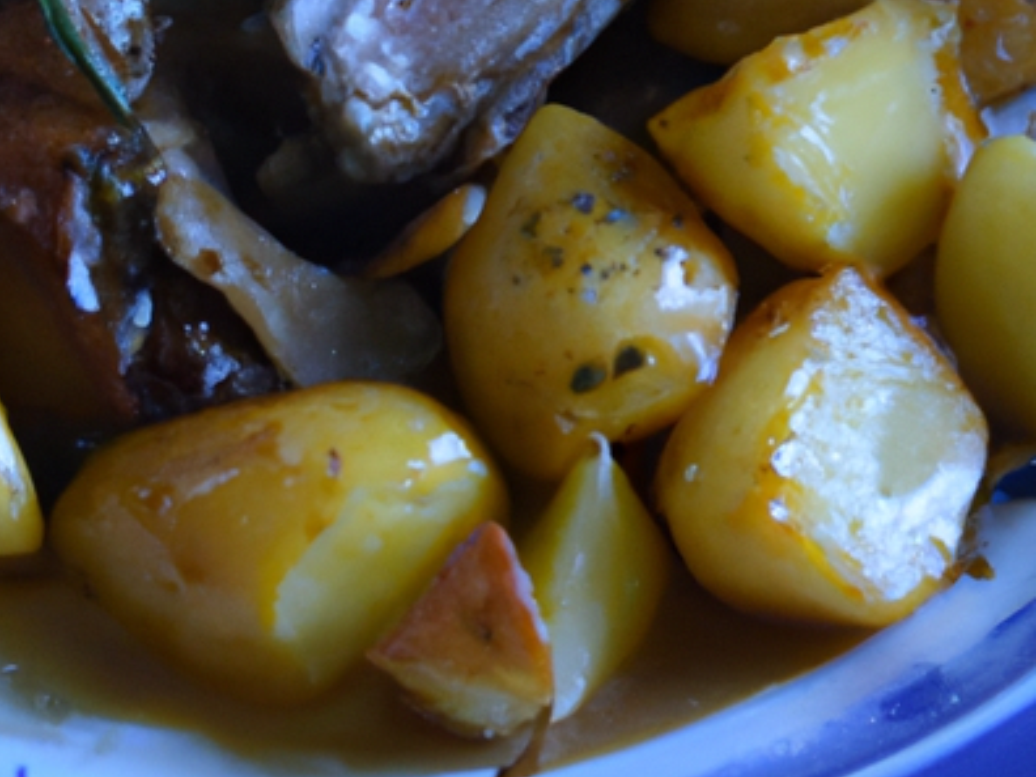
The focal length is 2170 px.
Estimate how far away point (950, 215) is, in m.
0.313
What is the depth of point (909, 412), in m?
0.296
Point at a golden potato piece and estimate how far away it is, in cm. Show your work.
Pixel: (276, 529)
Edges: (71, 566), (495, 477)
Size in the image = √((495 − 71)² + (566 − 477)²) = 433 px
True size ≈ 5.7 cm
Distance from the camera = focal length × true size / size in the image = 2170 × 5.7 / 433 = 28.6 cm
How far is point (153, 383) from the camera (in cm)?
30.5
